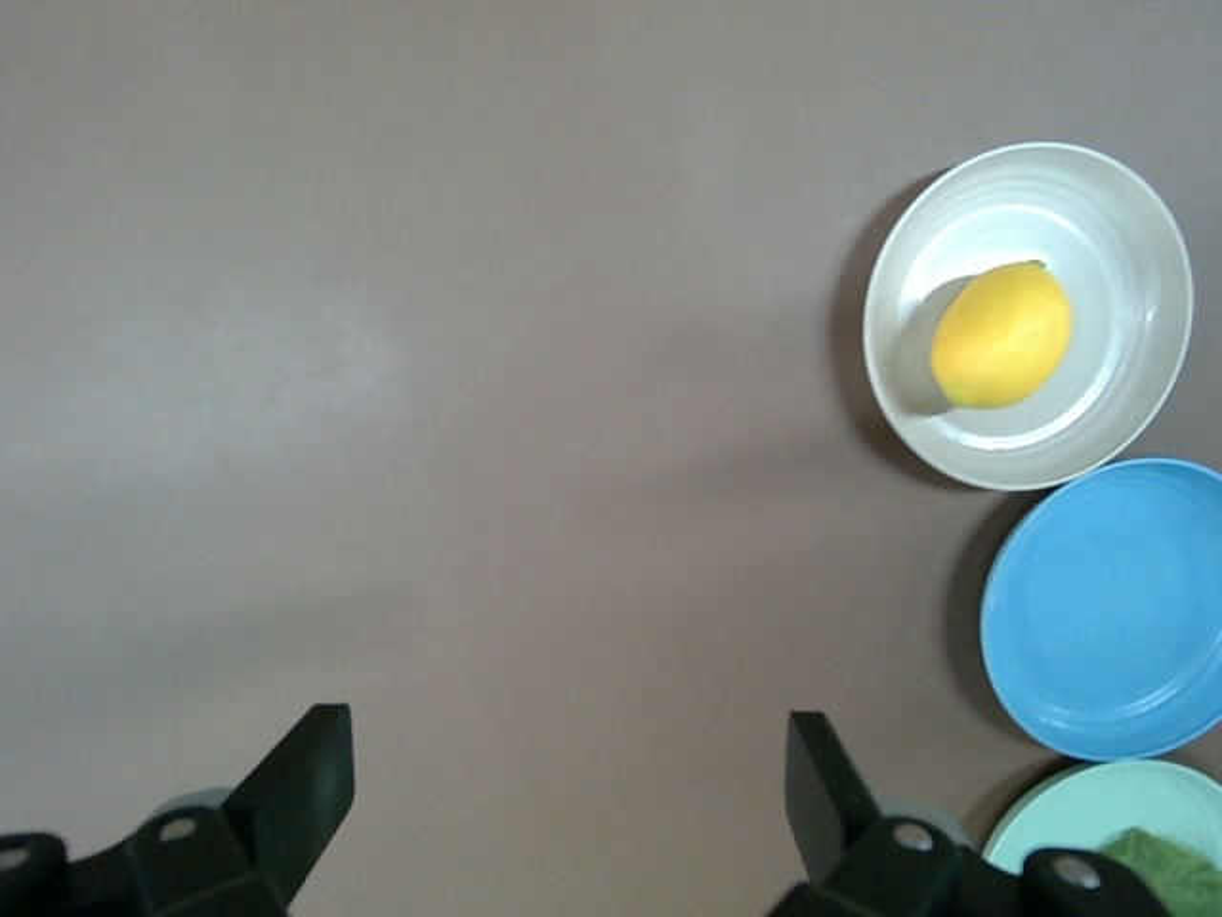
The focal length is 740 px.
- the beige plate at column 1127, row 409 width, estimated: 0.20 metres
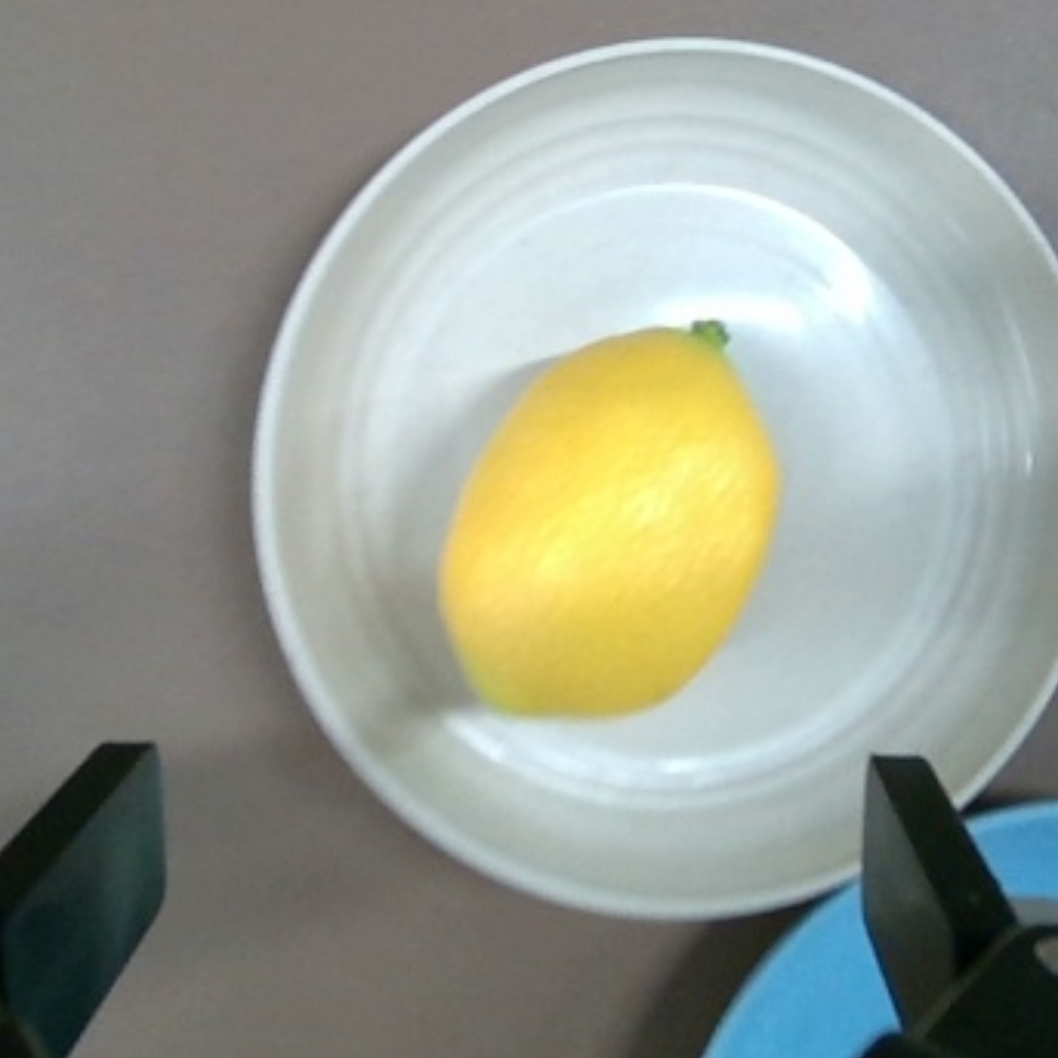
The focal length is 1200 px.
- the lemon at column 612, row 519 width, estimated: 0.06 metres
